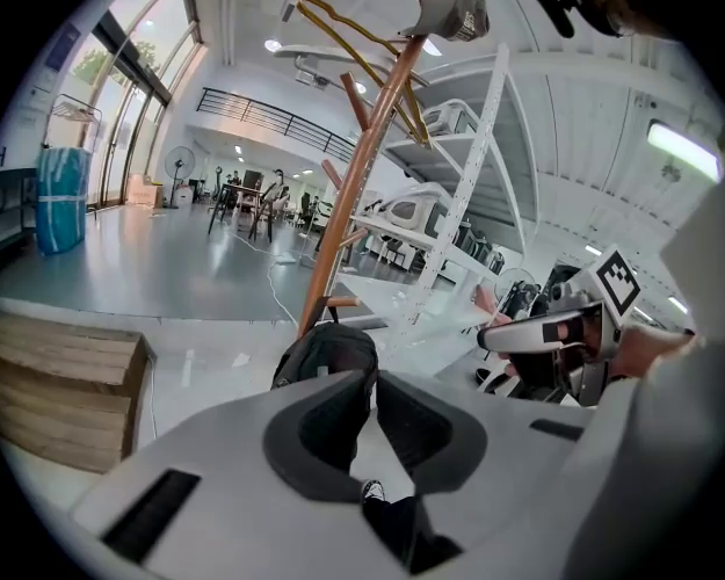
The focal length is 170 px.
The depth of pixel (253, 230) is 2.56 metres.
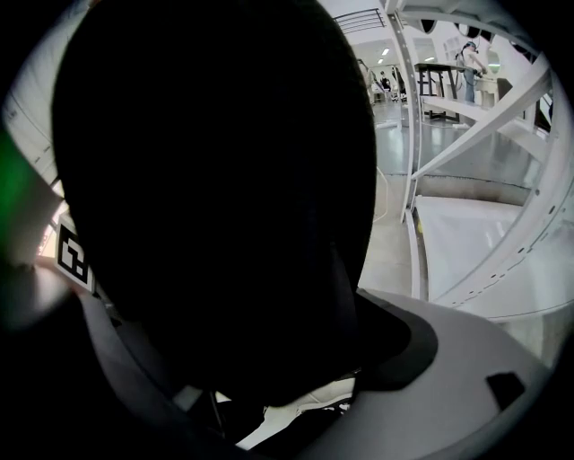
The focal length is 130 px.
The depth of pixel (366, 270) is 0.61 metres.
